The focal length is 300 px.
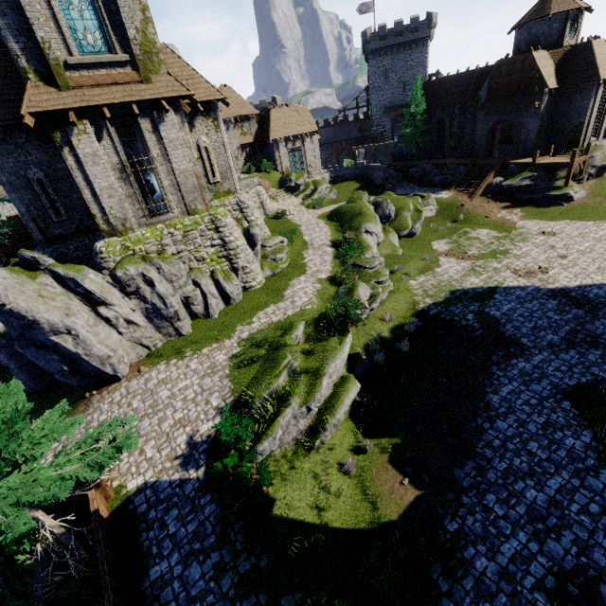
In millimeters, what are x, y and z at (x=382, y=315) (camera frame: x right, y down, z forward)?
(4615, 746, 17688)

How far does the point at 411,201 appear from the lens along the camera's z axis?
31.0m

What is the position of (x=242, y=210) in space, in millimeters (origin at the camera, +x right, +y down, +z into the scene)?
(-4282, -6575, 21578)

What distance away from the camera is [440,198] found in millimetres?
32281

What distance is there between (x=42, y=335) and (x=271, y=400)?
10387mm

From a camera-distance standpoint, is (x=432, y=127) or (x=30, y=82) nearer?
(x=30, y=82)

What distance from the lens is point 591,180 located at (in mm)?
29281

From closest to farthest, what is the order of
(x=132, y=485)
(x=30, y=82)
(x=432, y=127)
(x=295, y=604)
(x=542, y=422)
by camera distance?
(x=295, y=604)
(x=132, y=485)
(x=542, y=422)
(x=30, y=82)
(x=432, y=127)

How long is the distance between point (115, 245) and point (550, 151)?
39.3 meters

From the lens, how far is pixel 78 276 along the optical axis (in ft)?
46.1

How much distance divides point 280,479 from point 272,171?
35.8m

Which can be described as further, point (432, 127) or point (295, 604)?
point (432, 127)

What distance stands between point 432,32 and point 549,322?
56656 mm

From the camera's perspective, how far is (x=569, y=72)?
28969 mm

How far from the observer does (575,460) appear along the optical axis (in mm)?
10125

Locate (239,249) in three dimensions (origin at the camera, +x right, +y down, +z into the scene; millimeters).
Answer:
(-3919, -3280, 18578)

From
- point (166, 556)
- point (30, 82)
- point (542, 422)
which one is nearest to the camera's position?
point (166, 556)

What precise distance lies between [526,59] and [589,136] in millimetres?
10120

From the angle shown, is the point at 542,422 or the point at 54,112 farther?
the point at 54,112

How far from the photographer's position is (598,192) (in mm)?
28797

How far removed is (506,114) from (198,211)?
34.1m

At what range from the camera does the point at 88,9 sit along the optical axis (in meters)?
12.7

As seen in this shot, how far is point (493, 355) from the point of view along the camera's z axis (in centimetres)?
1476
